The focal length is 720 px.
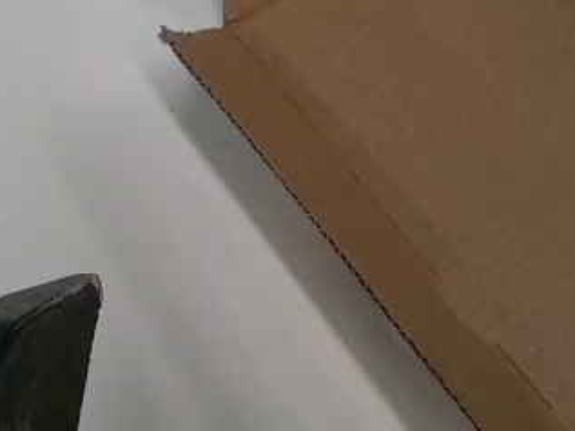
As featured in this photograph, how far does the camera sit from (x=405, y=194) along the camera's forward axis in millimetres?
173

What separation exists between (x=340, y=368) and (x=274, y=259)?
0.104ft

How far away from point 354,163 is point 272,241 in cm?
2.8

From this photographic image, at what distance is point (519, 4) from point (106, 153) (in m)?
0.120

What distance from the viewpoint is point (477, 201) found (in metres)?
0.171

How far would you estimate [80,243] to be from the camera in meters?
0.184

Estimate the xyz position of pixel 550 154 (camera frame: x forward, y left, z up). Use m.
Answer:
(0.174, -0.064, 0.015)

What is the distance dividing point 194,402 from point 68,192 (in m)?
0.068

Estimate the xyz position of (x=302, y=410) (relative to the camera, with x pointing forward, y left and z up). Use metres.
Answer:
(0.160, -0.003, -0.044)

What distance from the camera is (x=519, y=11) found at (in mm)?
194

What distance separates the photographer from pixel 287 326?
0.170m

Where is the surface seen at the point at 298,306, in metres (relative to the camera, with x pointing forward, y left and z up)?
(0.172, -0.003, -0.022)

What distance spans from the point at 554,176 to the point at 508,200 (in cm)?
1.3

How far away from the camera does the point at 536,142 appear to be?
176mm

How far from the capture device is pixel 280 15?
0.665ft

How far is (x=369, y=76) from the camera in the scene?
0.190 m

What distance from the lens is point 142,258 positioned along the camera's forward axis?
0.181m

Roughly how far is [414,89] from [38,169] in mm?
103
